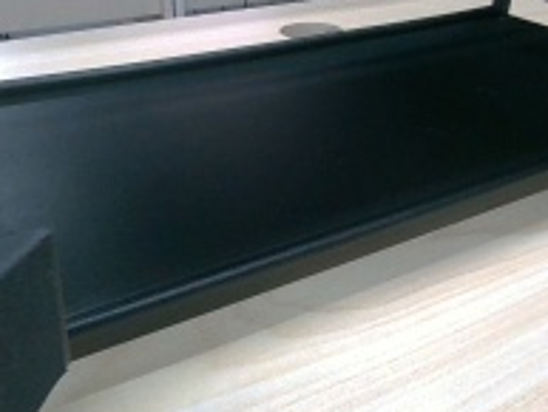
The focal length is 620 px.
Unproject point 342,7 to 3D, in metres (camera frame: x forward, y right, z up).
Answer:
(0.462, 0.052, 0.150)

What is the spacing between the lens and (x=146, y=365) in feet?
0.51

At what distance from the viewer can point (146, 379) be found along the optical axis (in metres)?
0.15

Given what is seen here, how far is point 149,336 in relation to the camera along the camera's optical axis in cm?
16.5

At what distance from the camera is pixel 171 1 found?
5.380 ft

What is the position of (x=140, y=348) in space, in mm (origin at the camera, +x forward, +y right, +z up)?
(161, -34, -37)

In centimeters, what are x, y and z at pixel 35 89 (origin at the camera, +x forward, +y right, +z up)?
(27.9, -10.6, 5.2)

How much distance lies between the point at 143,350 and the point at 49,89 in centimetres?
16.5

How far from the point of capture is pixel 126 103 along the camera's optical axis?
0.903 feet

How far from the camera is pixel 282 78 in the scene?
0.31m

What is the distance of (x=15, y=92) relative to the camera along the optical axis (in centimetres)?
27.5

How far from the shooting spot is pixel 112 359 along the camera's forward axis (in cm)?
15.8

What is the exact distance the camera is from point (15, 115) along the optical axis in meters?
0.26
